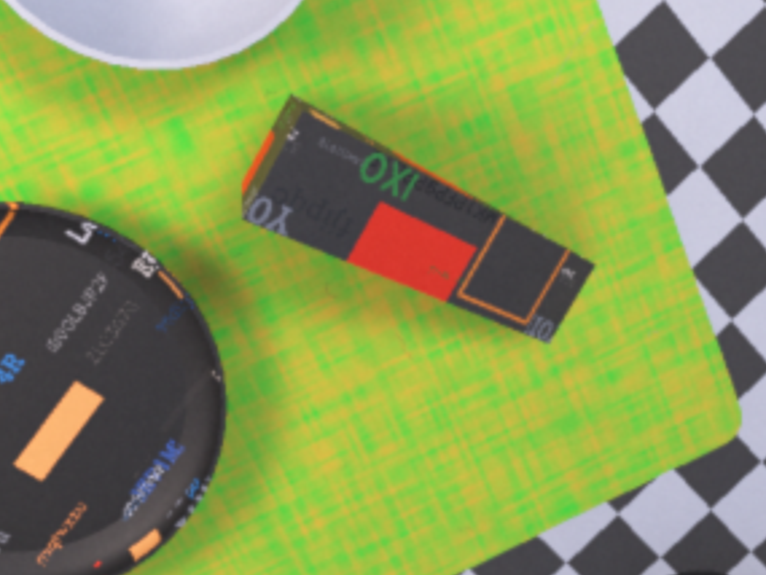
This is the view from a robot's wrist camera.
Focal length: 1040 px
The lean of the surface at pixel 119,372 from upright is 90 deg.
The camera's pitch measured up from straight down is 16 deg.
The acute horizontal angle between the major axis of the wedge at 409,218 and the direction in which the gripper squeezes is 30 deg.
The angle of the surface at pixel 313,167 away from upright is 62 deg.
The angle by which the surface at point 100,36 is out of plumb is 25 deg.
